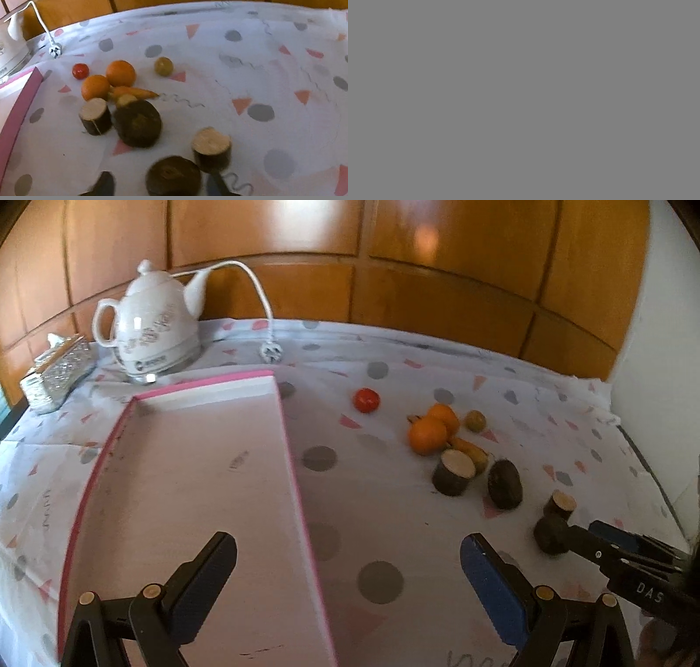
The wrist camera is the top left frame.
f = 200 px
To grasp the small yellow-green fruit at 163,66, the gripper must open about 3 centimetres.
Between the red tomato at 80,71 and the carrot at 134,93, the one that comes first in depth is the carrot.
Relative to the camera, the small yellow-green fruit at 163,66 sits at a depth of 26 centimetres.
